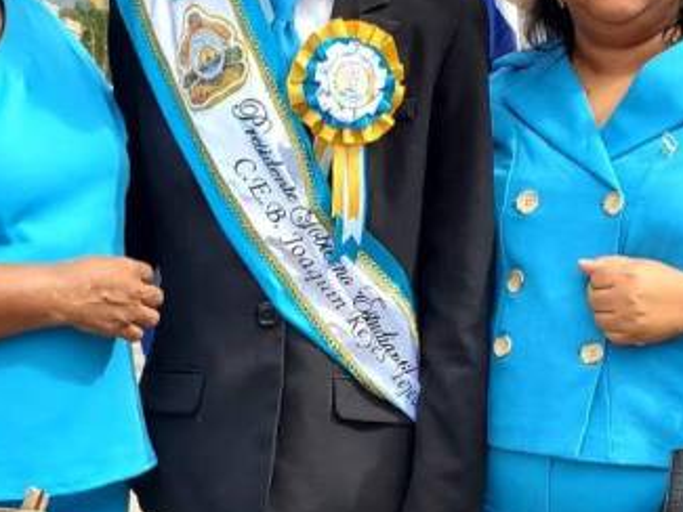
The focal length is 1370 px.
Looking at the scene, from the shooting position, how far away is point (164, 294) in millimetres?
2029

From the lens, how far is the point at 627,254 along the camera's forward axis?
6.30 ft

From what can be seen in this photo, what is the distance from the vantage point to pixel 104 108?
6.38ft

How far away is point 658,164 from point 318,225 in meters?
0.49

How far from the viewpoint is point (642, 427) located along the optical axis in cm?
191

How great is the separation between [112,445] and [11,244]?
1.04 feet

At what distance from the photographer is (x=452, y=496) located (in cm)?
192

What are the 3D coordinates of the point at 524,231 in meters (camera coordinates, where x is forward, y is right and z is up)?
(1.98, 0.26, 0.04)

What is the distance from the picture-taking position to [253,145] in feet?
6.48

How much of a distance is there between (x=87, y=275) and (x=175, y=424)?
33 centimetres

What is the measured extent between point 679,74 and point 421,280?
472 millimetres

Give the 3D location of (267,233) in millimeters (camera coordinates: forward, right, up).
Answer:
(1964, -106, 32)

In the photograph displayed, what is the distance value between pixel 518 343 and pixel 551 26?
1.85 feet

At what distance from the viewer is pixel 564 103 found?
2006mm

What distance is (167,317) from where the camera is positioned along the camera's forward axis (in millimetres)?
2021

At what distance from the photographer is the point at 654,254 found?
1915mm

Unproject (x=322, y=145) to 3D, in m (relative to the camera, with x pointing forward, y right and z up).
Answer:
(1.96, -0.03, 0.16)

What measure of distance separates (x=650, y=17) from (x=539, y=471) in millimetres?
691
